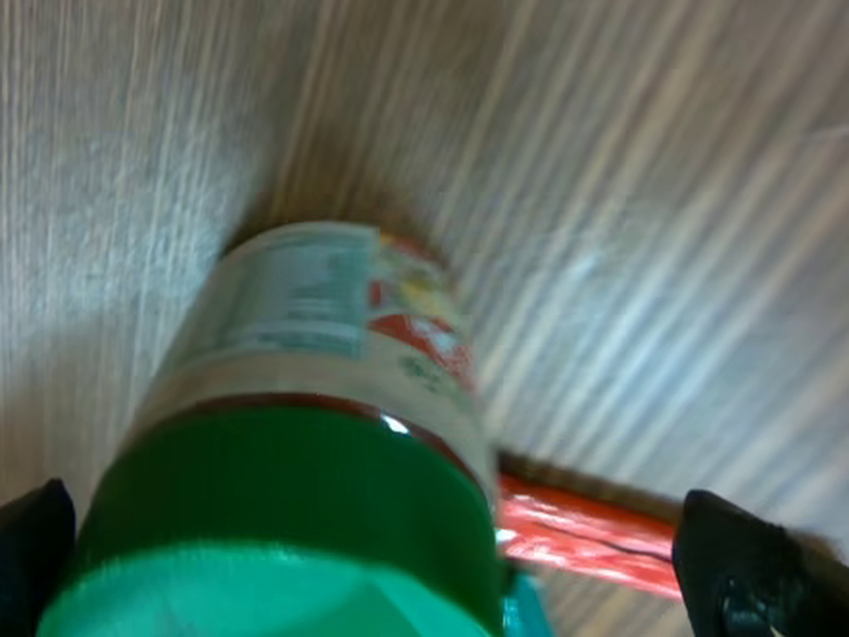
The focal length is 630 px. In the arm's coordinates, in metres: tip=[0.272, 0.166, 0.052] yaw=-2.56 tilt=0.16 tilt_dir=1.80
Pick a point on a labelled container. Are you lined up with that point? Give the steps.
Labelled container: at (292, 515)
Spot straight below the gripper: (390, 289)
Gap right in the picture ≈ -0.008 m
Gap up in the picture ≈ 0.021 m (as if seen from straight overhead; perspective puts the point's pixel below the landing spot)
Picture right, in the arm's axes = (cos(yaw), sin(yaw)) = (cos(-2.56), sin(-2.56)) = (-0.836, -0.549)
Picture up, in the arm's axes = (-sin(yaw), cos(yaw)) = (0.549, -0.836)
Move = gap right * picture right + gap up * picture up = -0.008 * (-0.836, -0.549) + 0.021 * (0.549, -0.836) = (0.018, -0.013) m
Goal = tip + move = (0.272, 0.166) + (0.018, -0.013) = (0.290, 0.153) m
Length of the move = sqrt(0.018^2 + (-0.013)^2) = 0.022 m
Lined up (within 0.02 m)? 0.022 >= 0.02, so no
